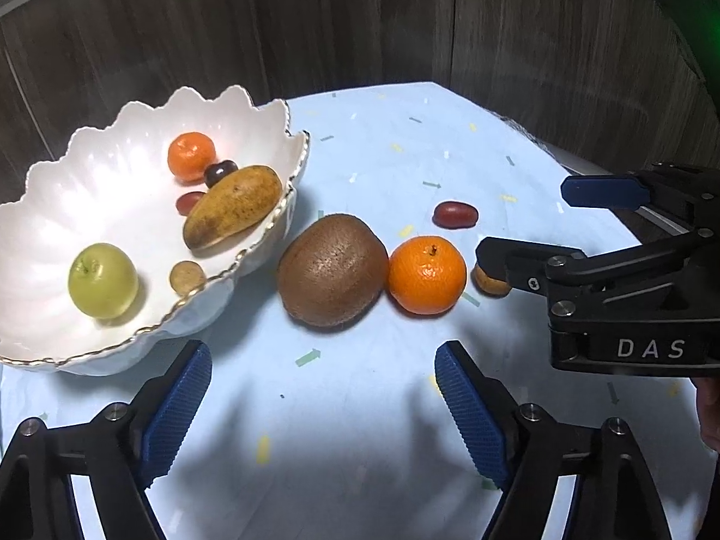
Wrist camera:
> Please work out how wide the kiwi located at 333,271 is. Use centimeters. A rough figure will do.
~6 centimeters.
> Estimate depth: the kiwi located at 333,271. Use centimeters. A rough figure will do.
~17 centimeters.
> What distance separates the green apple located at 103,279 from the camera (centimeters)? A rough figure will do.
~17 centimeters.
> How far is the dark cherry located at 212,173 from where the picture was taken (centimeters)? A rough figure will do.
~25 centimeters.
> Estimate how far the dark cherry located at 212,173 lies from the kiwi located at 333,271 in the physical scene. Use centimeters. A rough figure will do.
~15 centimeters.
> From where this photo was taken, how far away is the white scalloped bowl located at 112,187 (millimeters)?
~284 millimeters.
